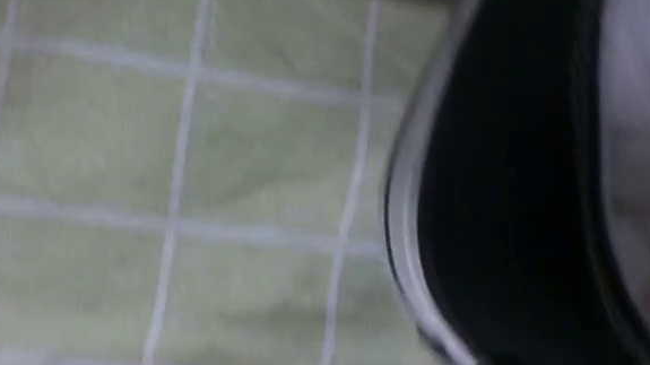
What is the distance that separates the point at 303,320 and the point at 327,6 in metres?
0.084

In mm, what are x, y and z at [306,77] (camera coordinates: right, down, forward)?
(-5, -28, 272)

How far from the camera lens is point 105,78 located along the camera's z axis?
0.844 ft

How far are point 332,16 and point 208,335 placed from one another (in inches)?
3.57

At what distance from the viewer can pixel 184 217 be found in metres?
0.262

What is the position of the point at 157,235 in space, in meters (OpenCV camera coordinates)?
(-0.043, 0.014, 0.260)

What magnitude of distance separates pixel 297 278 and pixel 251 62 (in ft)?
0.191

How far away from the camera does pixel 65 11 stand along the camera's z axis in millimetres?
255

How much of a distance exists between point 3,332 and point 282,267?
0.073 metres

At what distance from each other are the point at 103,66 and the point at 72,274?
0.175 feet

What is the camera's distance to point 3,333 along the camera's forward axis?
0.249m

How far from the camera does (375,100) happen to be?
277 mm

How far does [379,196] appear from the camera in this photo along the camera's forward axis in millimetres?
277

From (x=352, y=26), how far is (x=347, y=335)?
8.3cm

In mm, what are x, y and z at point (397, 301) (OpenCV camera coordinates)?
(19, 32, 278)

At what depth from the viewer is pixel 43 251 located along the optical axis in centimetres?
25.2

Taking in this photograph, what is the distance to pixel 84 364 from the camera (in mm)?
255

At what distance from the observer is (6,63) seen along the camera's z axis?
0.251 m
